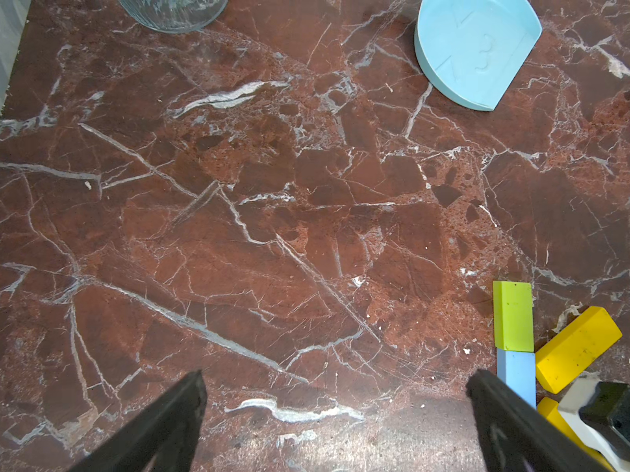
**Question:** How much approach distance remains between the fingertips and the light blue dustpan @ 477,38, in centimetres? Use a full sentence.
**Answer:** Ignoring sideways offset, the light blue dustpan @ 477,38 is ahead of the fingertips along the gripper's pointing direction by 30.8 cm.

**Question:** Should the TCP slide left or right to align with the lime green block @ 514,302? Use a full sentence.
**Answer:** In the photo, the lime green block @ 514,302 is found to the right of the gripper.

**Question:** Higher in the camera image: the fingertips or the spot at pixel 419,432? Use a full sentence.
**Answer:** The fingertips are higher in the camera image.

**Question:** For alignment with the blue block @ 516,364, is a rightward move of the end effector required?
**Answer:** Yes.

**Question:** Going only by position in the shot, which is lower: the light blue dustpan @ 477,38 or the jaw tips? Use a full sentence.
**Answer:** In the shot, the jaw tips appear lower than the light blue dustpan @ 477,38.

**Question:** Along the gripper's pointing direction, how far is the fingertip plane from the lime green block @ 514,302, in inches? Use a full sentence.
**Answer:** The gripper's remaining advance to be level with the lime green block @ 514,302 is 5.4 in.

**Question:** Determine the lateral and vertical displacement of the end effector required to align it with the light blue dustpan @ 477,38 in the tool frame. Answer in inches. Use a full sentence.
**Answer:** In gripper coordinates, pointing the fingers straight at the light blue dustpan @ 477,38 calls for a shift of 6.4 in right and 5.5 in up.

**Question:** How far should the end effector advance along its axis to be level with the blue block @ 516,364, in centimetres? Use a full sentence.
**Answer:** Along where the gripper points, the separation between its tips and the blue block @ 516,364 is 10.5 cm.

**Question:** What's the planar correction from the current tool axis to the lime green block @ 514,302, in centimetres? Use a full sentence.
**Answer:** The sideways and vertical offset from the gripper's axis to the lime green block @ 514,302 is 16.9 cm right and 8.1 cm down.

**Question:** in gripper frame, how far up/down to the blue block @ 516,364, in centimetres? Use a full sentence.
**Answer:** The TCP, moving up or down in the tool frame to center on the blue block @ 516,364, needs to go 12.3 cm down.

